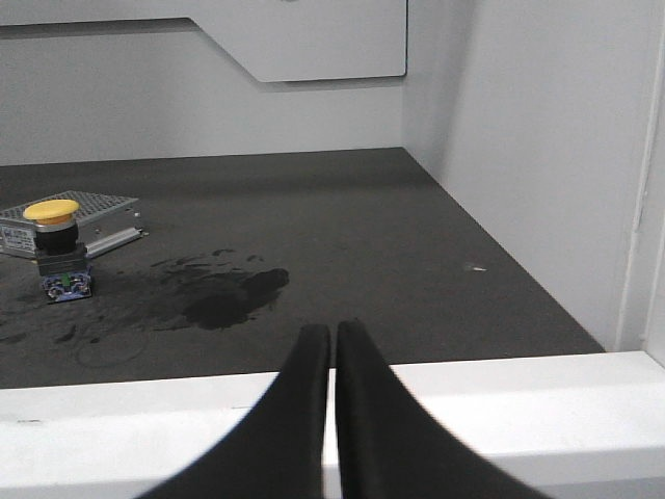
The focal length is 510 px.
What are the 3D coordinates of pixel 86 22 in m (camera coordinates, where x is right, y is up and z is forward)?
(-0.417, 0.357, 0.881)

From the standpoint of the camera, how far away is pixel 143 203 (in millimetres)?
685

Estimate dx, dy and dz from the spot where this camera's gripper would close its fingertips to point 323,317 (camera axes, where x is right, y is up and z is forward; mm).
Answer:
(-7, -32, 254)

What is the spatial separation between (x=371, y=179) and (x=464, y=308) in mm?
402

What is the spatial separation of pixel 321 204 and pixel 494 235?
0.737 feet

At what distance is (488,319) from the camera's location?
14.22 inches

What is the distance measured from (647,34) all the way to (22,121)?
100.0 centimetres

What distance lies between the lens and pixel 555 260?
0.382 m

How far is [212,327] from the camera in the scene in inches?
14.41

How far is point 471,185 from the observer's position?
56.8 cm

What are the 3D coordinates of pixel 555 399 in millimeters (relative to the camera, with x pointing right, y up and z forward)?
(105, -79, 245)

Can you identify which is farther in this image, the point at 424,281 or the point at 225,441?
the point at 424,281

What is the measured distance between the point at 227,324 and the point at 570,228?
9.86 inches

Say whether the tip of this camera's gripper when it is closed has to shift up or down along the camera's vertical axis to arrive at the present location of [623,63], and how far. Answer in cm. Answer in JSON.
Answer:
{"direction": "up", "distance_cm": 12.6}

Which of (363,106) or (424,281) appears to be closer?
(424,281)

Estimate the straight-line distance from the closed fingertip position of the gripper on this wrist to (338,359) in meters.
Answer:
0.020

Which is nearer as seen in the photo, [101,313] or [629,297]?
[629,297]

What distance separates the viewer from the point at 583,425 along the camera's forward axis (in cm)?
22.8

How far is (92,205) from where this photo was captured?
0.535 m

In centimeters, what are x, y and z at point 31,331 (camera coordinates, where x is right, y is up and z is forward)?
(-21.6, -7.1, 37.3)

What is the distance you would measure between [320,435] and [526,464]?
177 millimetres

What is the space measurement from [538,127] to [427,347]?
198 mm

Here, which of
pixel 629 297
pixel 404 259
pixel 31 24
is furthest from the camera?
pixel 31 24

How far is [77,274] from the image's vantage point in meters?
0.413

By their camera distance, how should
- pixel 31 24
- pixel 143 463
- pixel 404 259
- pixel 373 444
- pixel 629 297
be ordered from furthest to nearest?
pixel 31 24
pixel 404 259
pixel 629 297
pixel 143 463
pixel 373 444

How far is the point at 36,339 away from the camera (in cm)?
36.1

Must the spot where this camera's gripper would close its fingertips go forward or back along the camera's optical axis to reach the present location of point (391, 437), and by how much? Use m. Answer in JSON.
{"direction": "back", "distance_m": 0.048}
